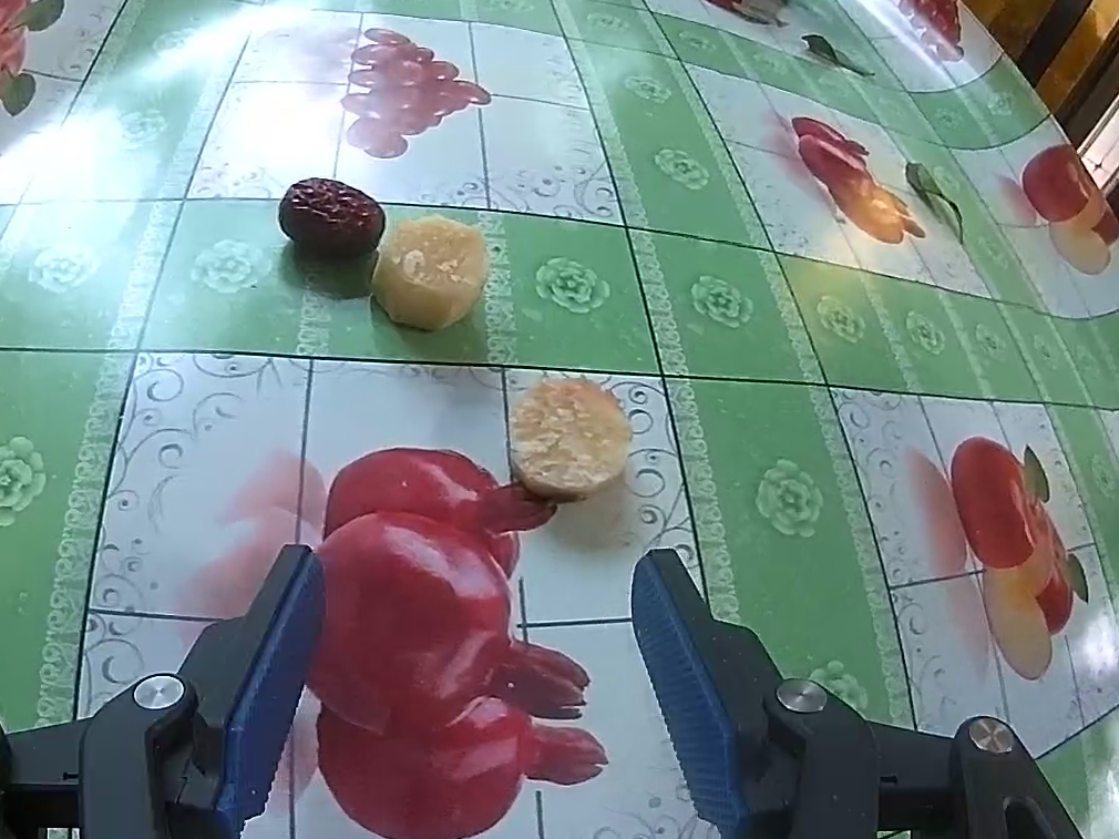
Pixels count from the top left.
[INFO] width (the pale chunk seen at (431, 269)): 2.7 centimeters
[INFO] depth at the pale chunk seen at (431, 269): 16.6 centimeters
